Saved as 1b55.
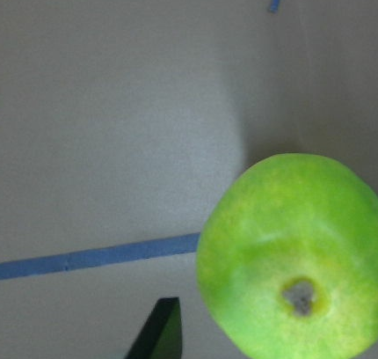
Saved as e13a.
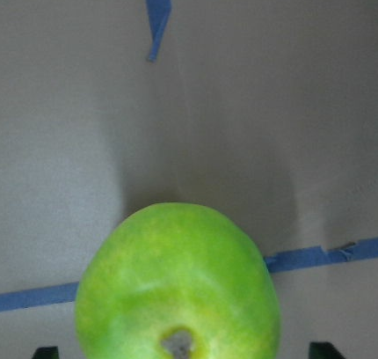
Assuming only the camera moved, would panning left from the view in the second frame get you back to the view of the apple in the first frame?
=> yes
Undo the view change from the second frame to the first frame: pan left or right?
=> right
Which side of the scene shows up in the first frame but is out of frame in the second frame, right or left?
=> left
